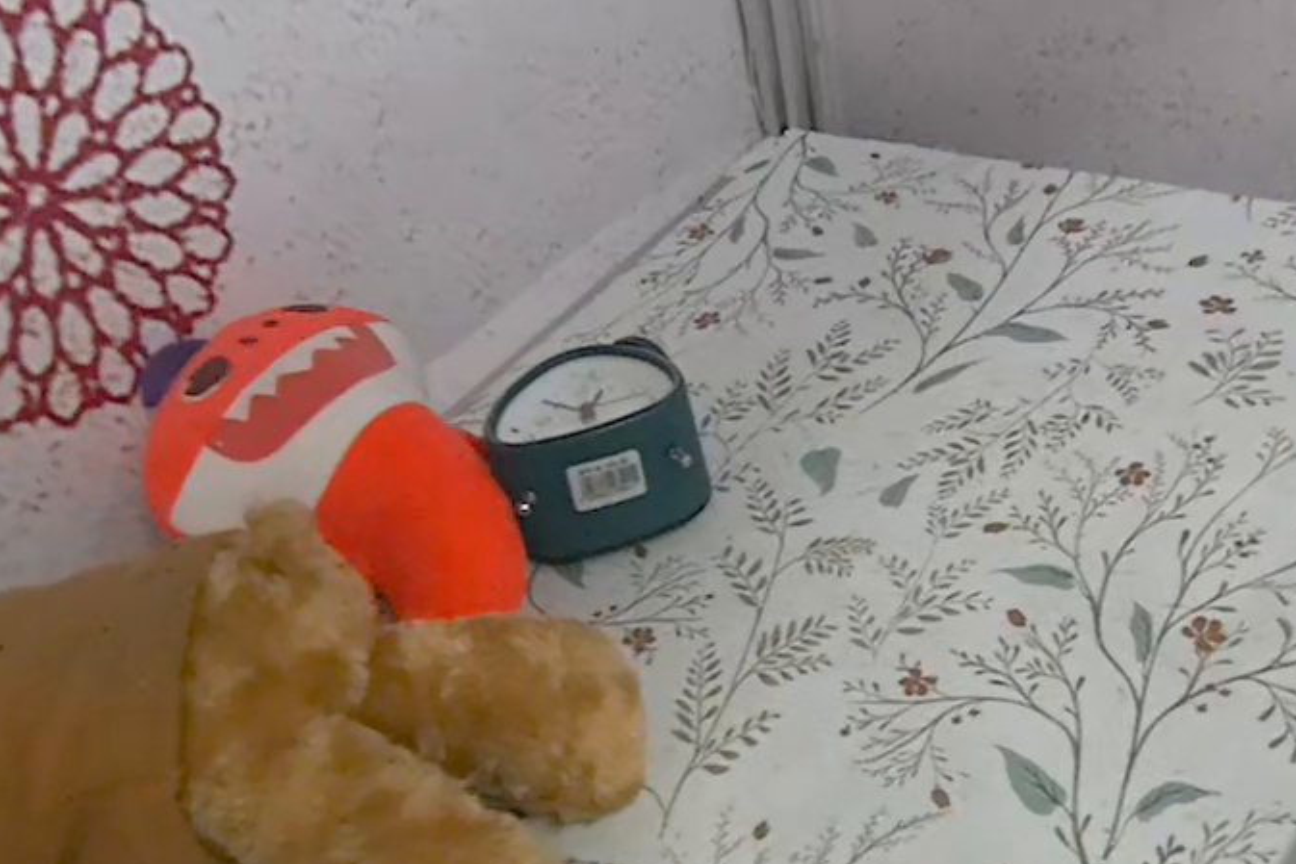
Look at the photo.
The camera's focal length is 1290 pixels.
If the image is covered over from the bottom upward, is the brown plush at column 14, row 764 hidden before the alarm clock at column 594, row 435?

Yes

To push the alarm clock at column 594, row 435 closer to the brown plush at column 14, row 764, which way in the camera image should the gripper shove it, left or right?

Left

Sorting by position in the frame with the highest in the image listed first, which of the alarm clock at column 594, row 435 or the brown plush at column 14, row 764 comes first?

The alarm clock

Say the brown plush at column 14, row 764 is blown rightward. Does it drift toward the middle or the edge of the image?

The middle

